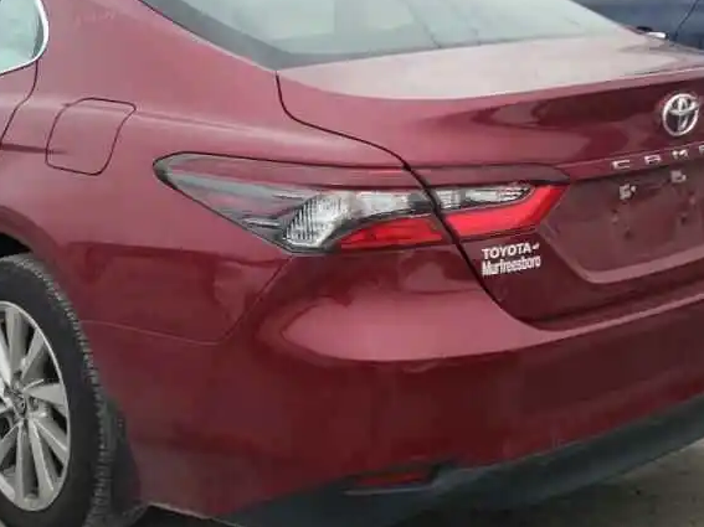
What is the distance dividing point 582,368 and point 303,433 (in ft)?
1.88

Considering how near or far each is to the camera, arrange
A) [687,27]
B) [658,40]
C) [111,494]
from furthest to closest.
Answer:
[687,27] → [658,40] → [111,494]

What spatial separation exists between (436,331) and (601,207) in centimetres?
47

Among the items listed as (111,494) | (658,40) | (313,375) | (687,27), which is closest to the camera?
(313,375)

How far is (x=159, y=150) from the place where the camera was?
264cm

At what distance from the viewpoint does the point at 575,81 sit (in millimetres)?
2698

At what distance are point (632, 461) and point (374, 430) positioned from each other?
67 cm

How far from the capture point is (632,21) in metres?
6.45

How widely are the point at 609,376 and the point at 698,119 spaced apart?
2.01 feet

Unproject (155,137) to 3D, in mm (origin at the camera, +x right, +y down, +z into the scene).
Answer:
(-408, -263, 2660)

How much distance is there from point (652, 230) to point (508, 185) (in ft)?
1.45

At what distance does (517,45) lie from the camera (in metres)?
3.07

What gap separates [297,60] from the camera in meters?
2.73

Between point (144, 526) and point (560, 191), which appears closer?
point (560, 191)

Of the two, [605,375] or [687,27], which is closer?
[605,375]

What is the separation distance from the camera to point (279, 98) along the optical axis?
257 centimetres

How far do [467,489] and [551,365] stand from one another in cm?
29

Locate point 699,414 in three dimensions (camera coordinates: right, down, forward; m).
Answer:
(0.75, 0.33, 2.91)

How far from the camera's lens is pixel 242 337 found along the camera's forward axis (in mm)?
2468

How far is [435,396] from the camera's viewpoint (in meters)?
2.42

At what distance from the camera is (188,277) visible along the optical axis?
2530 millimetres

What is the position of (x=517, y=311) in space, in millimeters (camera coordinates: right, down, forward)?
(313, 92, 2508)
